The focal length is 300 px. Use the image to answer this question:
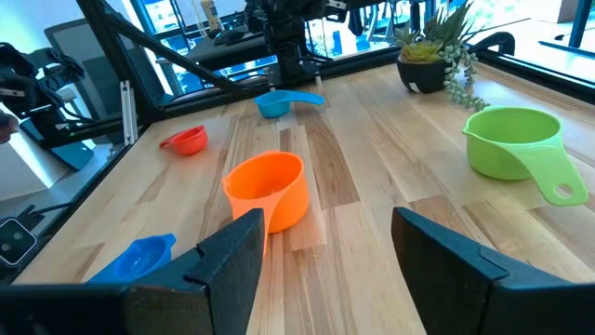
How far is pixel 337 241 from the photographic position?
0.29 m

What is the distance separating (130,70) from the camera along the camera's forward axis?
66.7 cm

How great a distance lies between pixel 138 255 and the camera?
1.016ft

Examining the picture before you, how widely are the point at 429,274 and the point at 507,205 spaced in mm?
250

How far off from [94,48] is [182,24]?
1.50 meters

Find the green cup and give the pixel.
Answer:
(510, 140)

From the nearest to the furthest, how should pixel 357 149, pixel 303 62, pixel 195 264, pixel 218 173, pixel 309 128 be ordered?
pixel 195 264 → pixel 357 149 → pixel 218 173 → pixel 309 128 → pixel 303 62

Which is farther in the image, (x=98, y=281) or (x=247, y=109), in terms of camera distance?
(x=247, y=109)

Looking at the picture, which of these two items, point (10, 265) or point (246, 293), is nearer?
point (246, 293)

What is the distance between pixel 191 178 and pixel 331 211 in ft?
0.79

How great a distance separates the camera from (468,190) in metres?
0.30

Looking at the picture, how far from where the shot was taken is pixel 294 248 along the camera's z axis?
291mm

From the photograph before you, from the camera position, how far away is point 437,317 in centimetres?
7.7

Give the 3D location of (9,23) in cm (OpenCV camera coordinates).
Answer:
(-199.9, -98.0, 204.4)

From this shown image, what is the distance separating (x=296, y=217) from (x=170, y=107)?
57.2 centimetres

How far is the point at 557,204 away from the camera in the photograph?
0.23 meters

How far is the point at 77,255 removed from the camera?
357 mm

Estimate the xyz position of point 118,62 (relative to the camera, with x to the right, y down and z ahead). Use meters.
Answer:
(-0.404, -0.230, 0.654)
